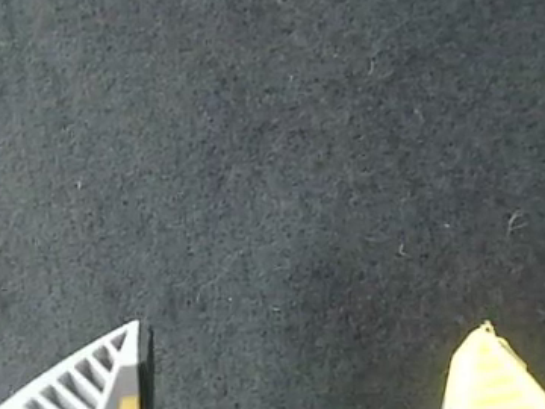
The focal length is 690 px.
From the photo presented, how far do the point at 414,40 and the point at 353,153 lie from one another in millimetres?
30

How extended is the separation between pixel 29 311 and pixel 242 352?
0.061 metres

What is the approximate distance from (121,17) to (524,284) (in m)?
0.124

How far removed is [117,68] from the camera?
189 mm

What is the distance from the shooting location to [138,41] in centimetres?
18.9

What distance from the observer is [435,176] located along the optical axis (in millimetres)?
157

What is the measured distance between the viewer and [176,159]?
6.93 inches

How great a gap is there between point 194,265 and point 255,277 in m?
0.016

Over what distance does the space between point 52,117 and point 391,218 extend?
9.9cm

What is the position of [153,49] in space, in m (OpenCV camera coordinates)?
(-0.032, -0.042, 0.187)

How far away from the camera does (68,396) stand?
0.099 m

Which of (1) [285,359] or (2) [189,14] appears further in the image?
(2) [189,14]

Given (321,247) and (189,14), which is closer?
(321,247)

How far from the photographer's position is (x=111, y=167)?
0.181m

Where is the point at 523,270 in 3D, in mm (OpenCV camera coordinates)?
(50, 13, 147)

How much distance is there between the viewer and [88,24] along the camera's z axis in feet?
0.643

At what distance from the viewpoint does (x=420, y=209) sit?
156mm

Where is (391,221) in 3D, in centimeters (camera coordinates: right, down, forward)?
(2.6, 0.4, 15.7)

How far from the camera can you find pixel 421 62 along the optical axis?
16.5 centimetres

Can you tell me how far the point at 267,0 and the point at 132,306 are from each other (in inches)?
3.36

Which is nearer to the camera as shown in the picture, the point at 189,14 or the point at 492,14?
the point at 492,14
